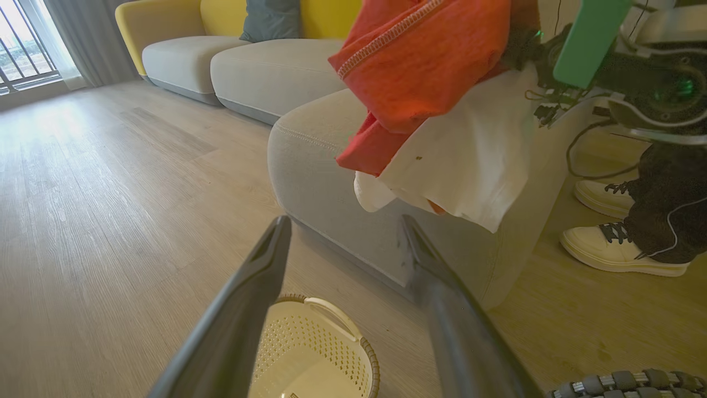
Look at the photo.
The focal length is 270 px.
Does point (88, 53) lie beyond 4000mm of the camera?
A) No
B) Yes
A
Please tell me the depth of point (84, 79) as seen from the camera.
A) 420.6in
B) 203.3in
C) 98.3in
C
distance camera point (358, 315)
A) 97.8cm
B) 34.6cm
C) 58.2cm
C
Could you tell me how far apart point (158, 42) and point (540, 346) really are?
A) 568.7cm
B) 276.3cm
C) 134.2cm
B
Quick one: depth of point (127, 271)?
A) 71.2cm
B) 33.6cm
A
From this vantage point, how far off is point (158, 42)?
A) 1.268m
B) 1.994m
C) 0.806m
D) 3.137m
B
